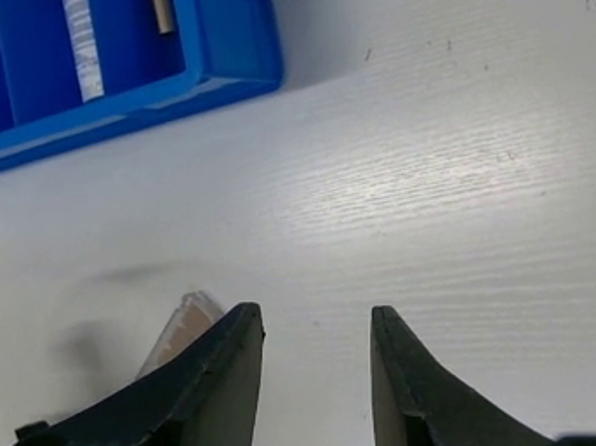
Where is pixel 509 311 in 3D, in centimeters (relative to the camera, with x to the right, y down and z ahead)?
(11.0, 4.6, 34.7)

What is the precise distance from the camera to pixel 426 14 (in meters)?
0.353

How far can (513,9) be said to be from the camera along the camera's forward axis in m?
0.329

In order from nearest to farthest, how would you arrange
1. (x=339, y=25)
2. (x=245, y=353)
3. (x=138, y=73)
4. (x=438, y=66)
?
1. (x=245, y=353)
2. (x=438, y=66)
3. (x=339, y=25)
4. (x=138, y=73)

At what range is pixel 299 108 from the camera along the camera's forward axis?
1.317ft

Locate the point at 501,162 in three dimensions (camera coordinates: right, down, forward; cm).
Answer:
(10.3, -3.1, 34.1)

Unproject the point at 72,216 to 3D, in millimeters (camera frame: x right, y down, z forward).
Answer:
(-168, -5, 519)

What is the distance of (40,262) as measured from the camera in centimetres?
54.5

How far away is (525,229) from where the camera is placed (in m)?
0.339

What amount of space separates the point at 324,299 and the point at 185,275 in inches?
4.27

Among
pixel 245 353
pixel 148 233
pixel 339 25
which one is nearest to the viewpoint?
pixel 245 353

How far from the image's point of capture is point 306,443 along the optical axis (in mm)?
429

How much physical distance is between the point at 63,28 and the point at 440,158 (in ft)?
0.891

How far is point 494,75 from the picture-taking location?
1.109 ft

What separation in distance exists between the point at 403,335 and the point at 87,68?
1.160 ft

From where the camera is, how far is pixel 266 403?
44.1 centimetres

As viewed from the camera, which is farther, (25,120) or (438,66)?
(25,120)

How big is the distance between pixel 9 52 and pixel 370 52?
0.231 metres

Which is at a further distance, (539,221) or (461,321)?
(461,321)

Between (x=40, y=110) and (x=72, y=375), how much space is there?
0.214 metres

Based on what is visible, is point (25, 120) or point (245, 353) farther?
point (25, 120)

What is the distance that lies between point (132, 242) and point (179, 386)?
40.3 centimetres

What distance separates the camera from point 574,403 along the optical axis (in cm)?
33.5
